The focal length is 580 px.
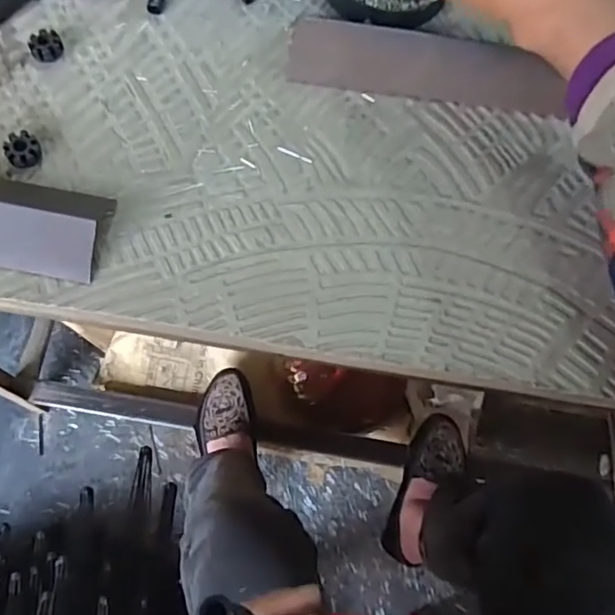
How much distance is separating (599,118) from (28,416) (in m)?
1.008

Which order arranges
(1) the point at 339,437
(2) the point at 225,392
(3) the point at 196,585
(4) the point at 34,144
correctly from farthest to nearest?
(1) the point at 339,437, (2) the point at 225,392, (3) the point at 196,585, (4) the point at 34,144

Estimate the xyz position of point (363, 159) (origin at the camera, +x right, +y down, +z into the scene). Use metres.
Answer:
(0.028, -0.086, 0.343)

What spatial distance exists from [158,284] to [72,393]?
2.265 feet

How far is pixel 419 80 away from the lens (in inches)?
14.25

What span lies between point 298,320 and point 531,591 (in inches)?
14.00

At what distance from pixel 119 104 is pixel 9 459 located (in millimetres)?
875

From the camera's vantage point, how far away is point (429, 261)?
328mm

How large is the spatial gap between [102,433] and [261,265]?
0.836 metres

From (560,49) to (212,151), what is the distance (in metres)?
0.179

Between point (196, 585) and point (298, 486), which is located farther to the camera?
point (298, 486)

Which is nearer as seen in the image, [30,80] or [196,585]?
[30,80]

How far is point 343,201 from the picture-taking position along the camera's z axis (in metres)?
0.330

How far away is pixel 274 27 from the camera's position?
36.4 cm

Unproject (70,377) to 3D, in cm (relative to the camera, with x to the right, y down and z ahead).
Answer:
(-45.4, 13.2, 104.6)

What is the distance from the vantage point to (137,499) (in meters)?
0.939

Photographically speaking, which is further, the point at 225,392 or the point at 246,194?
the point at 225,392

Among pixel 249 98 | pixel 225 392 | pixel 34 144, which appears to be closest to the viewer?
pixel 34 144

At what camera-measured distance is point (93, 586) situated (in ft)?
2.700

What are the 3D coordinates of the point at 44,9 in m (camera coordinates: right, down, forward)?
(-0.166, -0.186, 0.338)

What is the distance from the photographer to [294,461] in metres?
1.066

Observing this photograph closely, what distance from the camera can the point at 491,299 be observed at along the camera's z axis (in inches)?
12.82

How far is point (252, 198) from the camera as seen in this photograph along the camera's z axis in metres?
0.320
